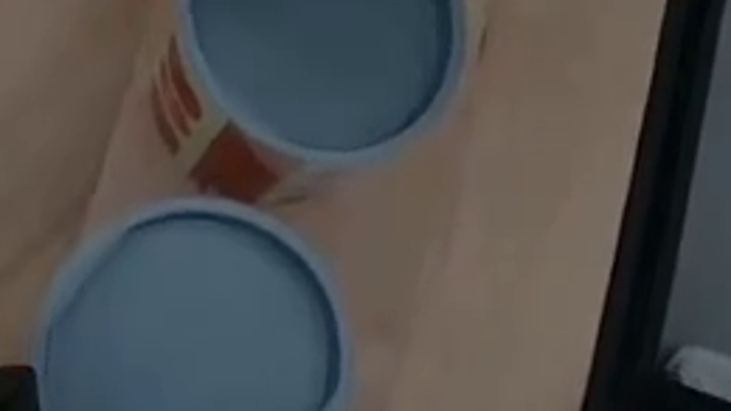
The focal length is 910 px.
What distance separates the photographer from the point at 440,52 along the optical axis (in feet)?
0.701

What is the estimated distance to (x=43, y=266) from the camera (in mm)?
225

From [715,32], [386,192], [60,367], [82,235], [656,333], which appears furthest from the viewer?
[715,32]

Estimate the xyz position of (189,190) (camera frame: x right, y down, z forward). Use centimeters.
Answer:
(-4.7, -0.4, 24.1)

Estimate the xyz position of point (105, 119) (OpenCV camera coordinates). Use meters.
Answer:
(-0.069, -0.023, 0.237)

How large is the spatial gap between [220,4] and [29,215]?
0.077 metres

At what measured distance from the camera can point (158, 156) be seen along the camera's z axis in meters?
0.240

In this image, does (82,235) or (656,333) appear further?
(656,333)

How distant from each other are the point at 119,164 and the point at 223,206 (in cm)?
6.3

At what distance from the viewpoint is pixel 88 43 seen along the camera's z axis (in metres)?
0.239

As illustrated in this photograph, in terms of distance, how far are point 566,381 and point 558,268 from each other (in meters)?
0.033

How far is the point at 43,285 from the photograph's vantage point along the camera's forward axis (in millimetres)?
224

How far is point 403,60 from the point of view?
21.1 cm

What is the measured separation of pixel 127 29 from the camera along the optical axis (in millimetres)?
243

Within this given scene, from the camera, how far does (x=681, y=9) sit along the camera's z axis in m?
0.307

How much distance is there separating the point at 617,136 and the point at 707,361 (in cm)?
104.4

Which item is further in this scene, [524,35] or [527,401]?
[524,35]

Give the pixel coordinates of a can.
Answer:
(192,356)
